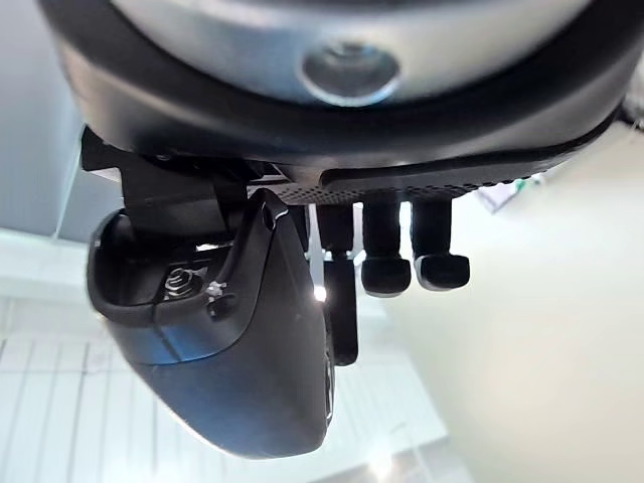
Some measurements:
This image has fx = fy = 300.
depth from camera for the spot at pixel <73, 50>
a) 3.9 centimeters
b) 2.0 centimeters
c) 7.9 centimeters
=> a) 3.9 centimeters
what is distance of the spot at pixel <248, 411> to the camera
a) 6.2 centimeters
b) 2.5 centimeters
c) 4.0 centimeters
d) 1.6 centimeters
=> a) 6.2 centimeters
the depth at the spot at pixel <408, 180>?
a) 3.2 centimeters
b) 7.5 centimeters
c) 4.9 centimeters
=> b) 7.5 centimeters
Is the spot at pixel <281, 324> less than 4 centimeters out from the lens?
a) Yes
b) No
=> b) No
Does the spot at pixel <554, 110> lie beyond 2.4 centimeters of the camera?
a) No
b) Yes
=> b) Yes
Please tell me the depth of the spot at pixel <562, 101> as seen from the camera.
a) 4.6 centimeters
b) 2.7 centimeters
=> a) 4.6 centimeters
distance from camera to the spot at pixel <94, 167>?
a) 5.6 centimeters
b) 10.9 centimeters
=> a) 5.6 centimeters
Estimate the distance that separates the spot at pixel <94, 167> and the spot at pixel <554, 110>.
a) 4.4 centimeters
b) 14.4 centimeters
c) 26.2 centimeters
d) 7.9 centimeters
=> d) 7.9 centimeters
